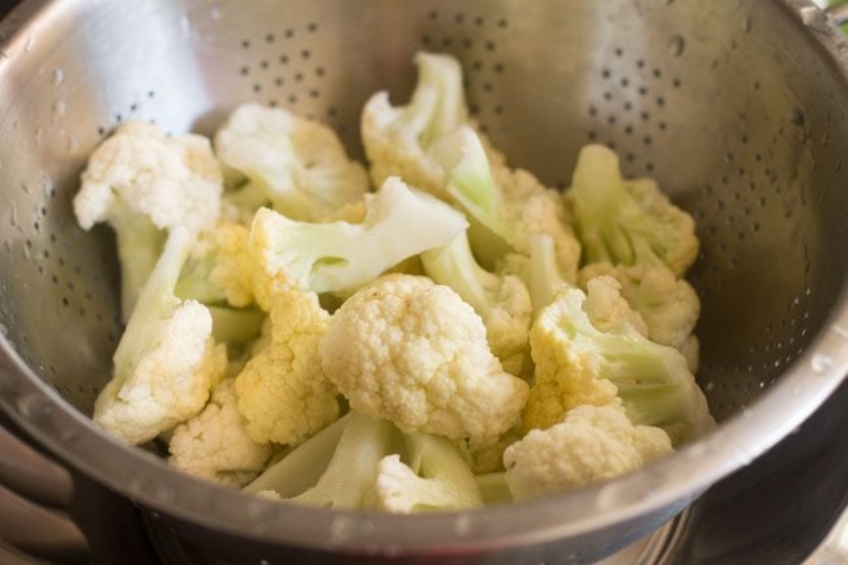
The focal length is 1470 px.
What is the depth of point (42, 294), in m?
0.465
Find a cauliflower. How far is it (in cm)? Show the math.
Position in the image: (161, 356)
Endpoints: (140, 442), (189, 234)
Span in the image = sqrt((189 - 140)**2 + (442 - 234)**2) = 214 px
Physical span ~ 6.5 cm
Distance = focal length * physical span / span in the image = 1470 * 6.5 / 214 = 44.6 cm
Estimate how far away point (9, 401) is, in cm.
37.3
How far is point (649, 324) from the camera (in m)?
0.479
